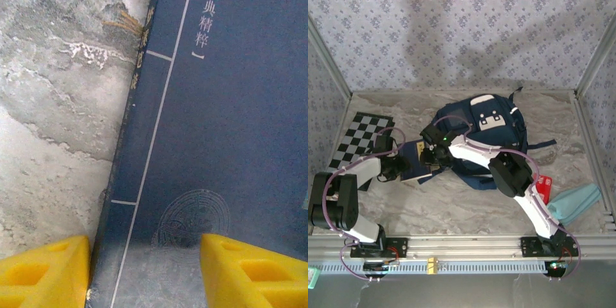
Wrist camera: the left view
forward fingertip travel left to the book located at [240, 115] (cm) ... 2.0
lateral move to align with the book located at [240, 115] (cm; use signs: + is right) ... 3.5
